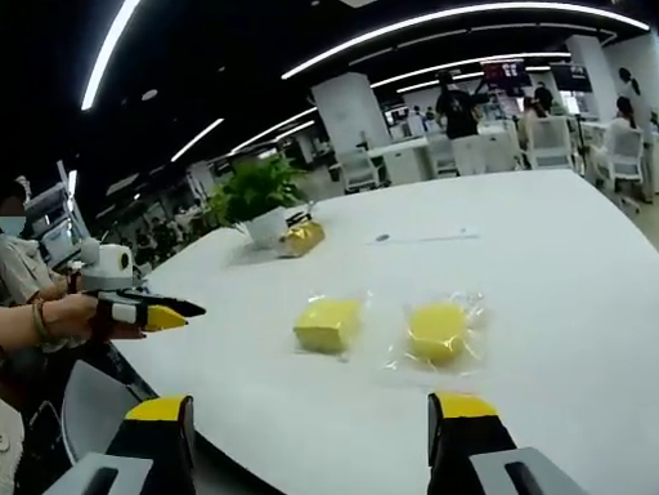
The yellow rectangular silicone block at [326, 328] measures 97 mm across.
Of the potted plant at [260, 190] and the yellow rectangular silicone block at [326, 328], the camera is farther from the potted plant.
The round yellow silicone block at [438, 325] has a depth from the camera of 297 mm.
